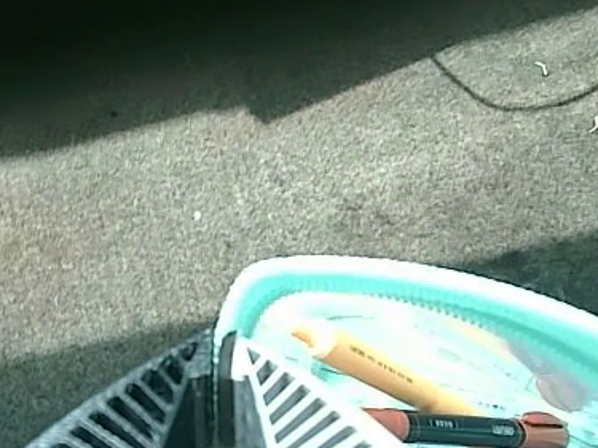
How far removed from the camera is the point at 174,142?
0.244 meters

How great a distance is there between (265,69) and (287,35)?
0.013 m

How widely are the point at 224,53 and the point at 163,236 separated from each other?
65 millimetres

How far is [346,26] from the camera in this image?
0.247 meters

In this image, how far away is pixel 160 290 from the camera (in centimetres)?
24.4

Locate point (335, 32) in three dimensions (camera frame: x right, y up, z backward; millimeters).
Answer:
(12, 64, -247)

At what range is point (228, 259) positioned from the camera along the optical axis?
9.67 inches

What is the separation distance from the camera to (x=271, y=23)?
245mm

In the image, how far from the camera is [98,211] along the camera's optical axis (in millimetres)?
242

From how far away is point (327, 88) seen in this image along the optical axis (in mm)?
247

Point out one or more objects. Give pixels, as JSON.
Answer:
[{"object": "dark pen", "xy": [463, 431]}, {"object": "yellow pen", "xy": [391, 372]}]

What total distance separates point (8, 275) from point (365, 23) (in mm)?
147

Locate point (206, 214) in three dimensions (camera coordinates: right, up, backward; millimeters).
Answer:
(-31, 3, -245)

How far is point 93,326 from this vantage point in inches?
9.49

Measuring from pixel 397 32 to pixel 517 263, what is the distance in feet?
0.294
